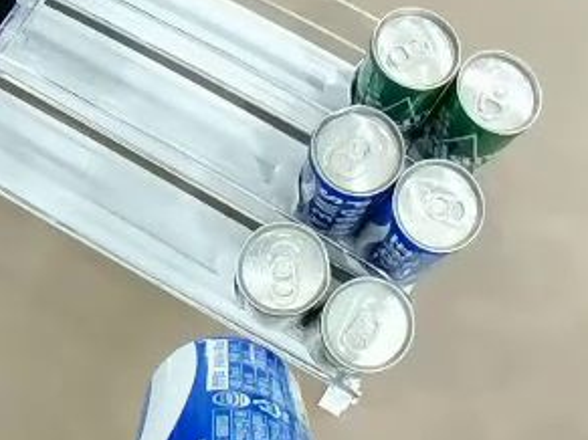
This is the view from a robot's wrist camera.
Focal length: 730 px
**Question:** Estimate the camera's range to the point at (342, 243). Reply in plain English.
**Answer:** Around 484 mm.

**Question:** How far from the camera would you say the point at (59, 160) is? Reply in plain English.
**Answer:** Approximately 523 mm.

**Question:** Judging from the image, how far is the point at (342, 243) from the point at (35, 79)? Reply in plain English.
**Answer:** They're about 268 mm apart.

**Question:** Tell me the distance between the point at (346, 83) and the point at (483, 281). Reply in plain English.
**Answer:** Straight line: 180 mm.

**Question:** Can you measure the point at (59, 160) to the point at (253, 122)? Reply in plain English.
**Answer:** Around 147 mm, point to point.

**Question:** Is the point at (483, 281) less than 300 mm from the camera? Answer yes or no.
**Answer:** no

